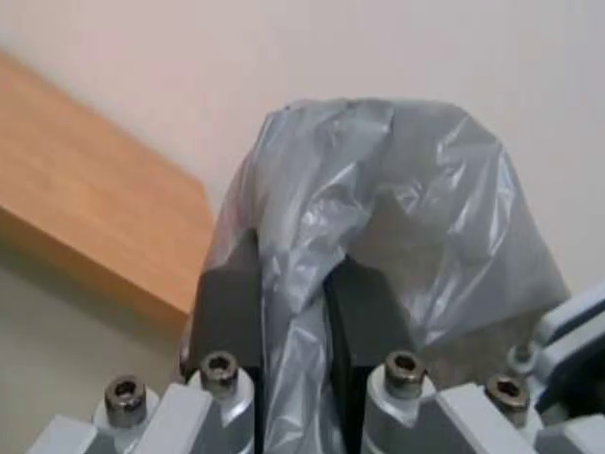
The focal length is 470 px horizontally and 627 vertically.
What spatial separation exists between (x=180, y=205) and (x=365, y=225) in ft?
1.121

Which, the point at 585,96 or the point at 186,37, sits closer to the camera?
the point at 186,37

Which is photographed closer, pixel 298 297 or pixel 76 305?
pixel 298 297

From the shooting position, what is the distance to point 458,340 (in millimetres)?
152

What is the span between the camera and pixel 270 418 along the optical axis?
0.347 ft

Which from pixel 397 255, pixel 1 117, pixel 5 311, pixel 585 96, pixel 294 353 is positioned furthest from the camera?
pixel 585 96

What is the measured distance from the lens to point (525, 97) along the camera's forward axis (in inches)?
27.42

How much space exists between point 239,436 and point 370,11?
1.879 feet

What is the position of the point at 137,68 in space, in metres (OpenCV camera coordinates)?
(-0.196, -0.141, 0.538)

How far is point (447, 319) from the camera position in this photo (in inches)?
5.88

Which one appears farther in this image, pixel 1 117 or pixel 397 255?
pixel 1 117

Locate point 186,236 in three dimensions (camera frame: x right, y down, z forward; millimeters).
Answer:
(-98, 6, 387)

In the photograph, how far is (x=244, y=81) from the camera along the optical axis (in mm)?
579

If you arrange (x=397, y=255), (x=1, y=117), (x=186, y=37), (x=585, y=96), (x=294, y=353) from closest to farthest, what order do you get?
1. (x=294, y=353)
2. (x=397, y=255)
3. (x=1, y=117)
4. (x=186, y=37)
5. (x=585, y=96)

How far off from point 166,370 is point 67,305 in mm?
68

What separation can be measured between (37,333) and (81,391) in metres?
0.038

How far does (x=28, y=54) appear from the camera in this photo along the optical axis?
499mm

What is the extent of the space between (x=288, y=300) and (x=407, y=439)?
0.038 meters

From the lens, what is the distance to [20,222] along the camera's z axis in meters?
0.217

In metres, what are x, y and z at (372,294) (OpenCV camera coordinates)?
(0.017, 0.013, 0.122)

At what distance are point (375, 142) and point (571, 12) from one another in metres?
0.679

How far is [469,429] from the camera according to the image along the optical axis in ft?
0.261

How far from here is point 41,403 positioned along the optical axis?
258mm
